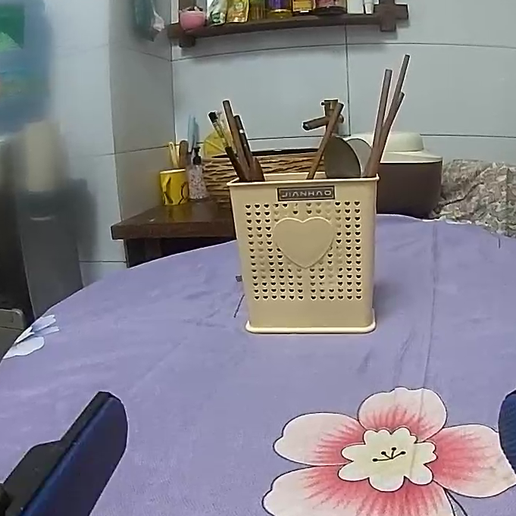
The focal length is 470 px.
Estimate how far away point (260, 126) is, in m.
1.478
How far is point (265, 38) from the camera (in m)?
1.395
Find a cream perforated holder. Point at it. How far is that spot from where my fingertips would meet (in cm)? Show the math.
Where the fingertips would meet: at (316, 389), depth ~ 12.9 cm
Cream perforated holder: at (304, 236), depth ~ 43.9 cm
Ahead = object depth - fingertip depth = 43.9 - 12.9 = 31.0 cm
Right of the fingertips ~ -0.9 cm
Down from the fingertips ~ -6.1 cm
Straight-line distance = sqrt(ahead**2 + right**2 + down**2) = sqrt(31.0**2 + (-0.9)**2 + (-6.1)**2) = 31.6 cm
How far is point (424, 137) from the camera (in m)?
1.425
